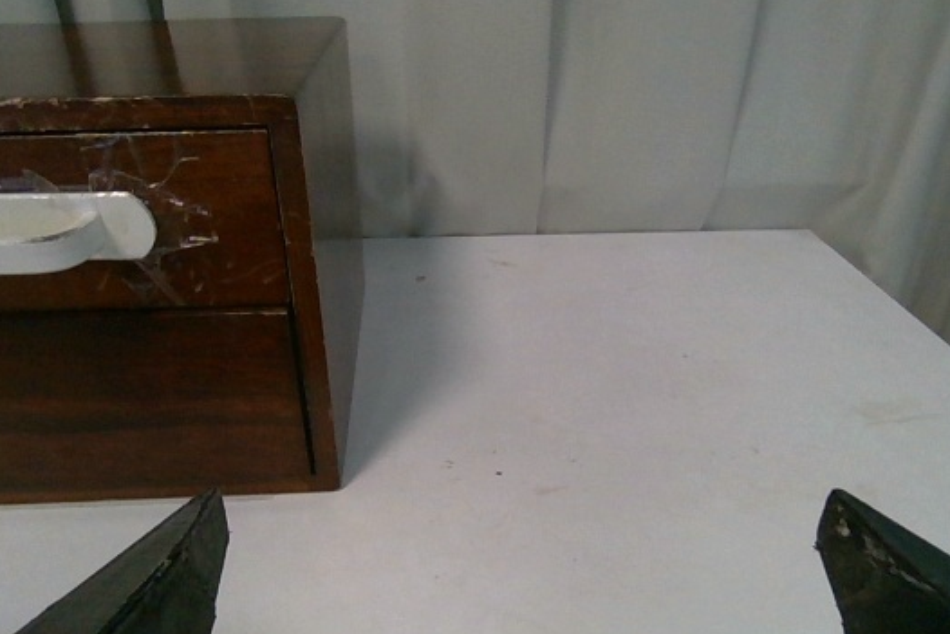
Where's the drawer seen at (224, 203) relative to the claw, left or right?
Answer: left
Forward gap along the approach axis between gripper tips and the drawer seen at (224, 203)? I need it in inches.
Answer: about 8.5 in
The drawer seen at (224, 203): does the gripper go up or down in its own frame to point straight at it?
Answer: down
